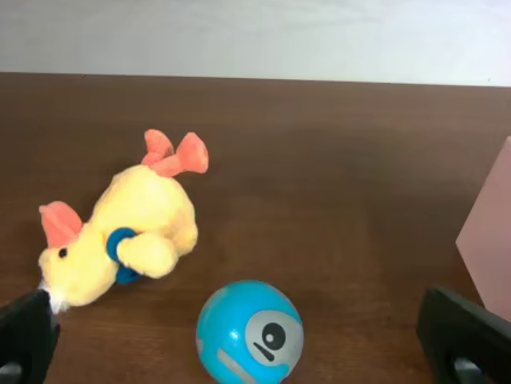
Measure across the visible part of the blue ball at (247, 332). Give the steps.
Actual size ≈ 5.4 cm
Edge pixels: (197, 332), (302, 332)
Size in the image = 302 - 197 = 105 px
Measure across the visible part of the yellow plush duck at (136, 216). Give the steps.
Actual size ≈ 13.3 cm
Edge pixels: (41, 284), (207, 167)
Size in the image = sqrt((207 - 41)^2 + (284 - 167)^2) = 203 px
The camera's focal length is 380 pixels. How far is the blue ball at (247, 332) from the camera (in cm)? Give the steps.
Depth = focal length * actual size / size in the image = 380 * 5.4 / 105 = 19.5 cm
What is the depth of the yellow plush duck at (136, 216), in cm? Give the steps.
Depth = focal length * actual size / size in the image = 380 * 13.3 / 203 = 24.9 cm
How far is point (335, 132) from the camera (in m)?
0.46
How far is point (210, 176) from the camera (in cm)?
38.6
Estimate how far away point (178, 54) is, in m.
0.59
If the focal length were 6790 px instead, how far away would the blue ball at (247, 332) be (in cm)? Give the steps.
Depth = focal length * actual size / size in the image = 6790 * 5.4 / 105 = 349.2 cm
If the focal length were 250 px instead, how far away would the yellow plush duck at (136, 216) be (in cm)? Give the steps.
Depth = focal length * actual size / size in the image = 250 * 13.3 / 203 = 16.4 cm
